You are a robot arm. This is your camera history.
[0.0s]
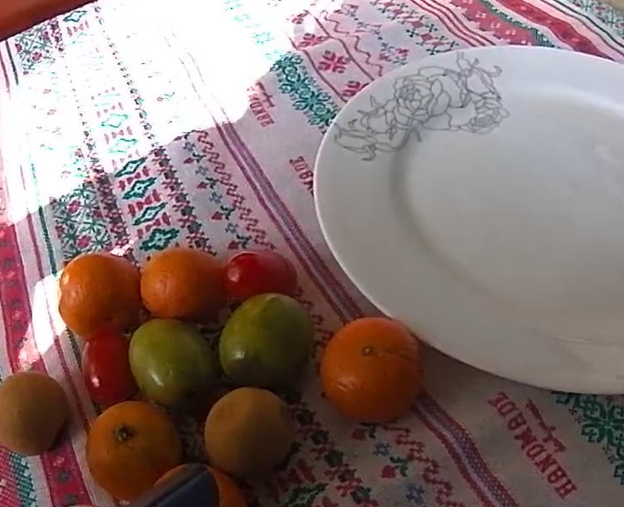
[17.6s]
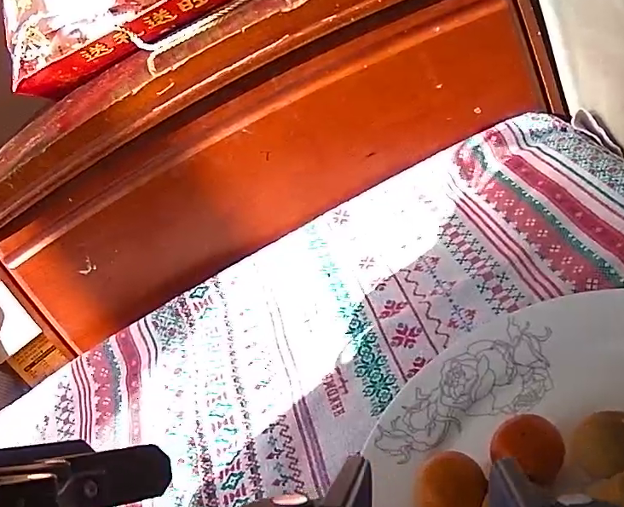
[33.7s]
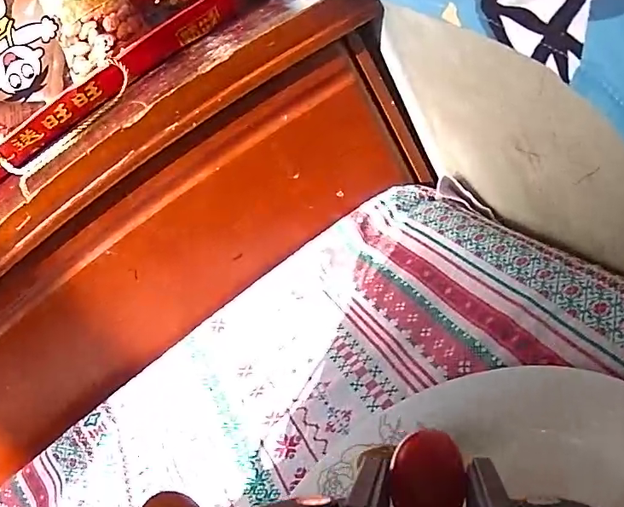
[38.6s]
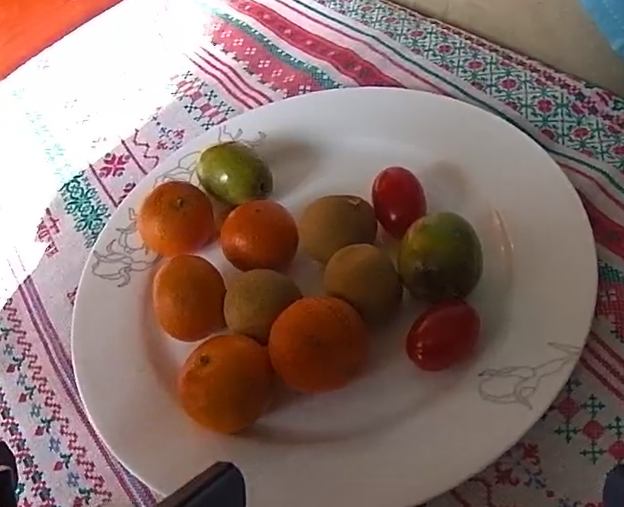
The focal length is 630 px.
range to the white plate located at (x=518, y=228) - 23 centimeters
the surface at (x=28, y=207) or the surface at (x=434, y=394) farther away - The surface at (x=28, y=207)
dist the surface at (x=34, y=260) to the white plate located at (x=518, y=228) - 22 centimeters
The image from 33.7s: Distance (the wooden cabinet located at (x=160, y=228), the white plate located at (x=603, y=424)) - 31 centimeters
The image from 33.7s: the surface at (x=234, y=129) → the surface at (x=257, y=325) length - 13 centimeters
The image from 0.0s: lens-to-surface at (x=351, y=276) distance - 21 centimeters
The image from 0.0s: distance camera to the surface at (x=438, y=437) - 18 centimeters
